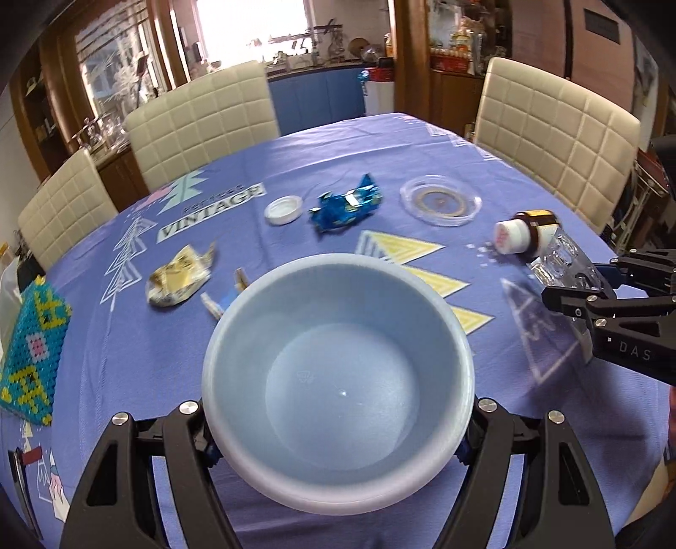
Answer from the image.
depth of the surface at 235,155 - 44.5cm
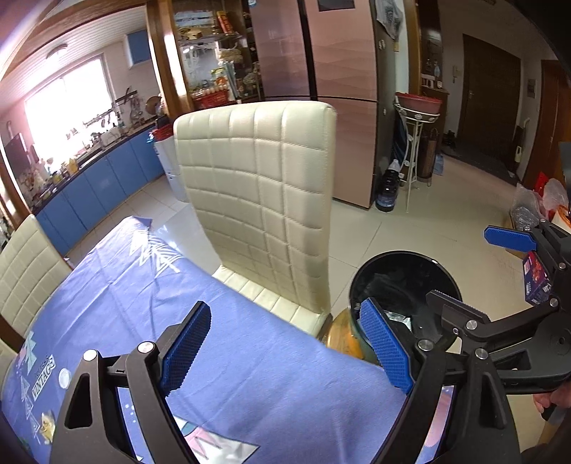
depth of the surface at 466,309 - 9.3cm
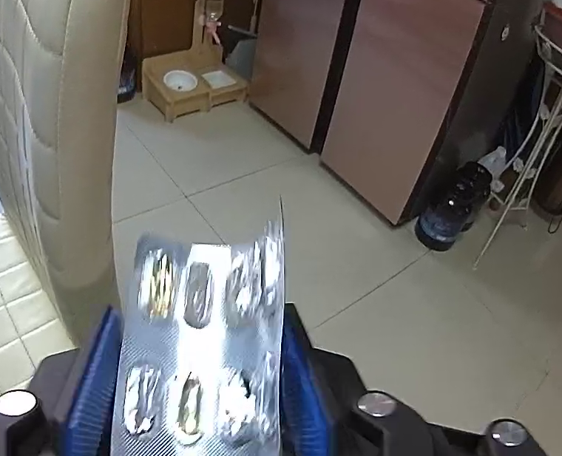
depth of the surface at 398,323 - 126.3cm
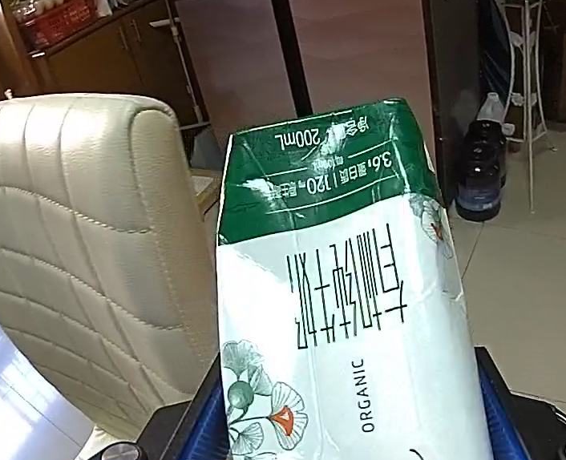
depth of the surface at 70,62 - 150.1cm
